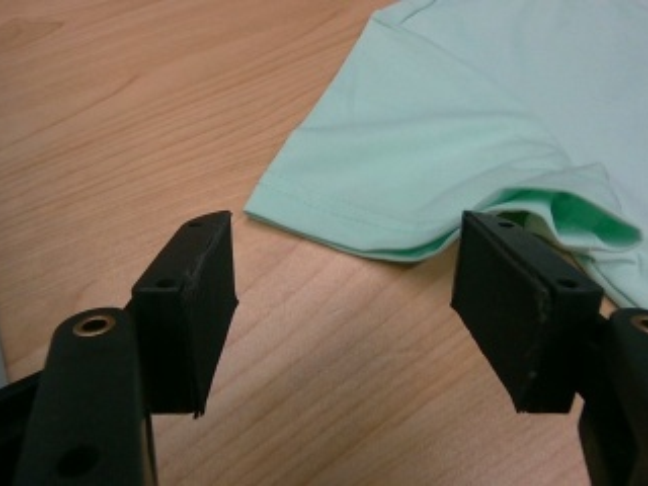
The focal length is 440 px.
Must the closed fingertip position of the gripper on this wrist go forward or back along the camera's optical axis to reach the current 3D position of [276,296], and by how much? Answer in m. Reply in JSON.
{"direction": "forward", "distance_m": 0.025}

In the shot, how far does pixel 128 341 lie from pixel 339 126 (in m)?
0.135

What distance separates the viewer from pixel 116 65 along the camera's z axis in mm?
198

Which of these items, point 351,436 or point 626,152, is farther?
point 626,152

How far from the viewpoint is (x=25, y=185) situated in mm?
159

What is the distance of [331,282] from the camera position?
14.1 centimetres

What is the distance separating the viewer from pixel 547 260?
3.13 inches

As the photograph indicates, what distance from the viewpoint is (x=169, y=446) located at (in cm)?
11.3

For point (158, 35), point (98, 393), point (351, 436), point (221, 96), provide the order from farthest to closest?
1. point (158, 35)
2. point (221, 96)
3. point (351, 436)
4. point (98, 393)

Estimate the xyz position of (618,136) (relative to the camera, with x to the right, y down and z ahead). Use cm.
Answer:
(12.0, -4.3, 18.1)

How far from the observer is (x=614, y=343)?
66mm

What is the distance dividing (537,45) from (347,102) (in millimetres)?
103

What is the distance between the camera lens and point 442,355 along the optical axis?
0.129 m

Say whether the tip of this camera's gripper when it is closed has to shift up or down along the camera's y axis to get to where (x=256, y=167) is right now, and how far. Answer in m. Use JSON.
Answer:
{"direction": "up", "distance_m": 0.035}

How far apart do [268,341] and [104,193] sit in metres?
0.084

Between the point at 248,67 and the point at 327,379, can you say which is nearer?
the point at 327,379

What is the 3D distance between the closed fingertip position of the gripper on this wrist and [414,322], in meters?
0.035

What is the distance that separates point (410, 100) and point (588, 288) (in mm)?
139

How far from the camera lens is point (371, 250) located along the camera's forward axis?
148mm

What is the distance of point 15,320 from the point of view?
129 millimetres

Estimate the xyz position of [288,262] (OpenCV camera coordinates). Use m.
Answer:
(-0.012, 0.006, 0.145)

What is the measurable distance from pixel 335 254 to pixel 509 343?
0.074 meters

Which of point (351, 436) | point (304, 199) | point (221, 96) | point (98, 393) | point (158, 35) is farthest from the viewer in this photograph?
point (158, 35)

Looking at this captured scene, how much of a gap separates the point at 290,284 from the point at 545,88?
0.486 feet

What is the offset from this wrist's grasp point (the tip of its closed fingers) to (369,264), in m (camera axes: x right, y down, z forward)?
(0.008, 0.001, 0.033)

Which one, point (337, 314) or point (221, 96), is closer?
point (337, 314)

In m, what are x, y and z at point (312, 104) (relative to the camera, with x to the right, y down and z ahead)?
(-0.005, -0.059, 0.188)
